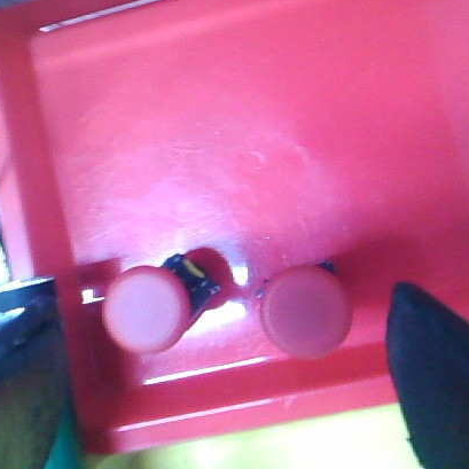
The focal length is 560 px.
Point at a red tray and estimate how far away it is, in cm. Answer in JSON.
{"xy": [369, 107], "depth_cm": 31.1}
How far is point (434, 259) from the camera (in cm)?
30.1
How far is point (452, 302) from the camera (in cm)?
29.8
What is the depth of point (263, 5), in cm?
32.2
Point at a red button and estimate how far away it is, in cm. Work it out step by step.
Pixel: (306, 305)
Endpoints: (306, 266), (306, 358)
Size in the image = 358 - 266 = 92 px
Actual size ≈ 3.7 cm
Depth = focal length * actual size / size in the image = 560 * 3.7 / 92 = 22.5 cm
